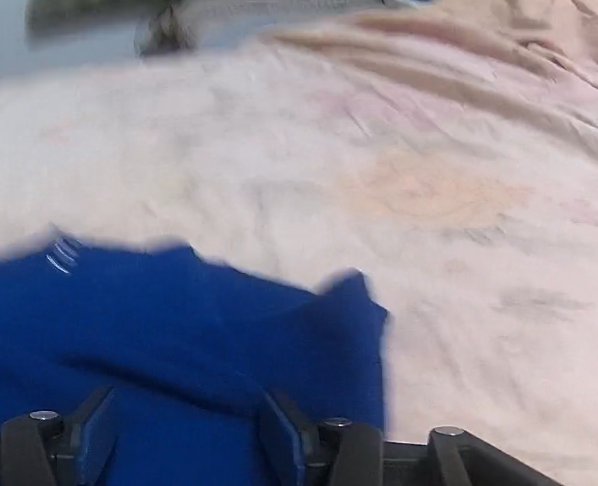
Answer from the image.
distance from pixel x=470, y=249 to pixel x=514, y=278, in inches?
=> 1.1 in
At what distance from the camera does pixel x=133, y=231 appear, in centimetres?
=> 26.7 cm
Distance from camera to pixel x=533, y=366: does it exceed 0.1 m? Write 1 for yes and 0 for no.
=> 1
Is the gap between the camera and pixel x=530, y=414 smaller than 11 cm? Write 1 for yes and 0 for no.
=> 0
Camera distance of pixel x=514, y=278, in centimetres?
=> 23.1 cm
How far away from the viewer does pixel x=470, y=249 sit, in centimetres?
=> 24.9 cm
